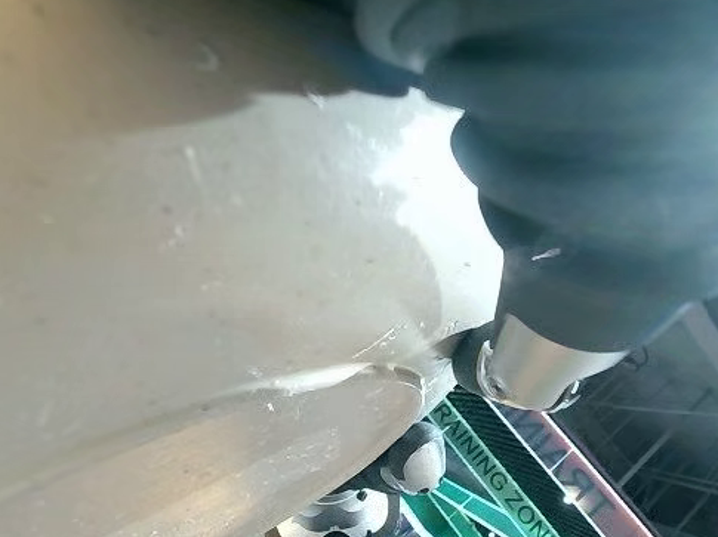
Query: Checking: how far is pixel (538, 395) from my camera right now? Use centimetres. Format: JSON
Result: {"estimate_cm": 10.0}
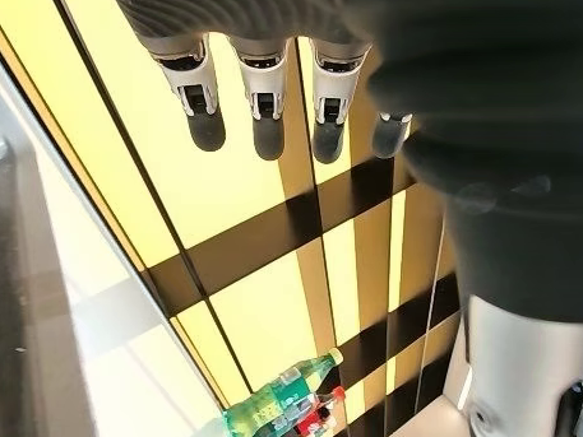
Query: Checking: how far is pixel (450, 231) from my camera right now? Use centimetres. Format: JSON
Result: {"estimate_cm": 8.3}
